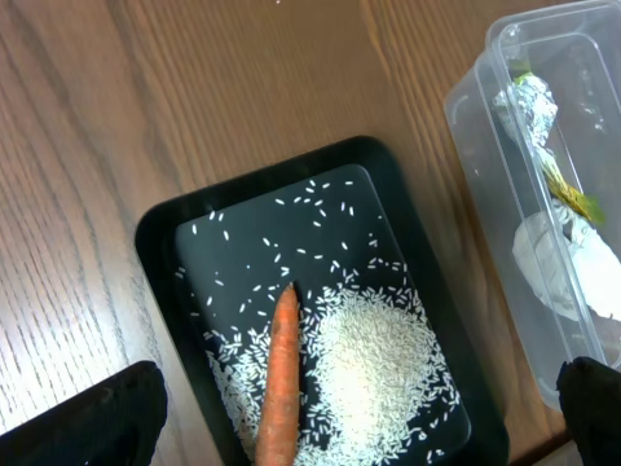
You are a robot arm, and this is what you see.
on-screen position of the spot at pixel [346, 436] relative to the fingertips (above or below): below
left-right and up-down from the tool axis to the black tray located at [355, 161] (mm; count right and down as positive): (-3, 24)
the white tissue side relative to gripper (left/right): right
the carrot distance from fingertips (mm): 216
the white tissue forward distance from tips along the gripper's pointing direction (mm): 215
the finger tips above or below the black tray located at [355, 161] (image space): below
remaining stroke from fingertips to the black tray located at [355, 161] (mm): 255
